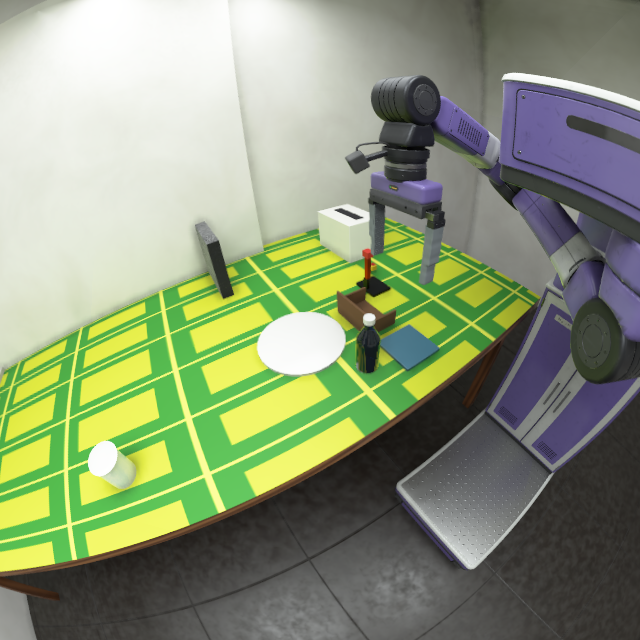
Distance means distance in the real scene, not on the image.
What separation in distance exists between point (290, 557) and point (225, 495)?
77.5 cm

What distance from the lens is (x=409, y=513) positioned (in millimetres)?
1039

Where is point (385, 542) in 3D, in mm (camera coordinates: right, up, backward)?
(288, -977, -996)

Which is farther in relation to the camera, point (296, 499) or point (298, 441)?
point (296, 499)

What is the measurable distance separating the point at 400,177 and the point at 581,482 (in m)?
1.821

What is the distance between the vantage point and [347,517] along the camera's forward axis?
1110 mm

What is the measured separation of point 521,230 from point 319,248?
1.850 meters

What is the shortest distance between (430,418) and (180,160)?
69.62 inches

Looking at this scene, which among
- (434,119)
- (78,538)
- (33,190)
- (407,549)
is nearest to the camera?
(434,119)

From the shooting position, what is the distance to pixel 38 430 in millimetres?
641

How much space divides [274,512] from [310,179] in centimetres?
168.4

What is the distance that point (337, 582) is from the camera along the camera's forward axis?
87.1 cm

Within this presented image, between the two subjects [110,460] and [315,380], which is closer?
[110,460]

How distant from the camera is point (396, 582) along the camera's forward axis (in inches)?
33.11

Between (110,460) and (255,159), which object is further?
(255,159)

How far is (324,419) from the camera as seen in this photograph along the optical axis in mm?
697

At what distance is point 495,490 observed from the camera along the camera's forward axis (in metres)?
0.938

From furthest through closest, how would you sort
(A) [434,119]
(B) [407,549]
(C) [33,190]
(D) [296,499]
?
(D) [296,499] → (B) [407,549] → (C) [33,190] → (A) [434,119]

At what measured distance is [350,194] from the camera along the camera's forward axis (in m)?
1.612

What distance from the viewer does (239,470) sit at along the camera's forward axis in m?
0.598

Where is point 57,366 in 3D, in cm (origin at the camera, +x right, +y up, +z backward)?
(-113.9, -20.2, -88.9)

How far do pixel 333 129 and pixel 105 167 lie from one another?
112.9 centimetres

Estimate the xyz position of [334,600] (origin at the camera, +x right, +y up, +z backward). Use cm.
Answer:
(6.0, -116.0, -80.5)
